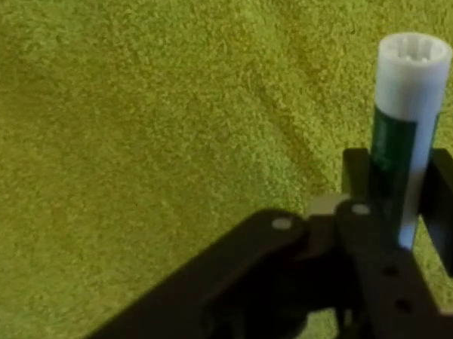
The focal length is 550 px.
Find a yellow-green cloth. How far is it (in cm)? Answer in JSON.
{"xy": [132, 105], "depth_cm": 22.1}
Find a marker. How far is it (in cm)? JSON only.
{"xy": [414, 52], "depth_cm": 14.8}
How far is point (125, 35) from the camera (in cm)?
21.7
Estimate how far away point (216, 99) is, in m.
0.221
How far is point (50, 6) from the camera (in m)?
0.214
